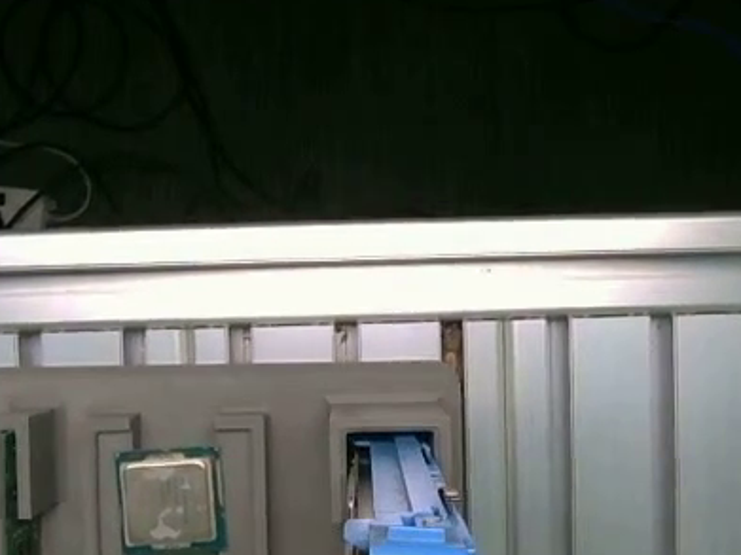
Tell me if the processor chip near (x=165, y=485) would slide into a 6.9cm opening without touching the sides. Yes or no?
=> yes
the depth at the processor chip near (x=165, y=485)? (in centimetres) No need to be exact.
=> 26cm
